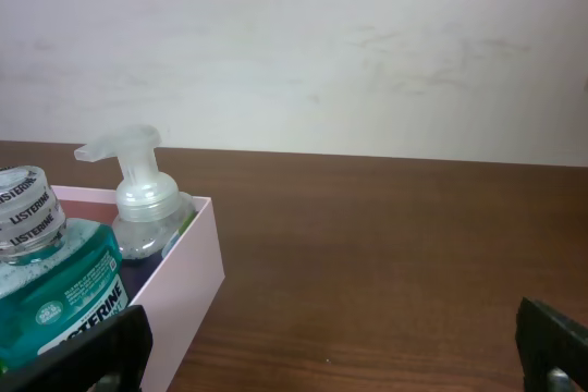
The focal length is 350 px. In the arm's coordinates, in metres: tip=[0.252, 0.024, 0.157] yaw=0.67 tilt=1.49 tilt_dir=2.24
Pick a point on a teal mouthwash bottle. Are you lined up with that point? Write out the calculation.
Teal mouthwash bottle: at (47, 288)
Going straight down, the gripper lands: below the image
Gap right in the image ≈ -0.129 m
Gap up in the image ≈ 0.058 m
Image right, in the arm's axes = (cos(yaw), sin(yaw)) = (cos(0.67), sin(0.67)) = (0.784, 0.621)
Image up, in the arm's axes = (-sin(yaw), cos(yaw)) = (-0.621, 0.784)
Move = gap right × image right + gap up × image up = -0.129 × (0.784, 0.621) + 0.058 × (-0.621, 0.784) = (-0.137, -0.035) m
Goal = tip + move = (0.252, 0.024) + (-0.137, -0.035) = (0.115, -0.011) m
Distance to move = √((-0.137)² + (-0.035)²) = 0.141 m
Lined up (within 0.02 m)? 0.141 ≥ 0.02, so no
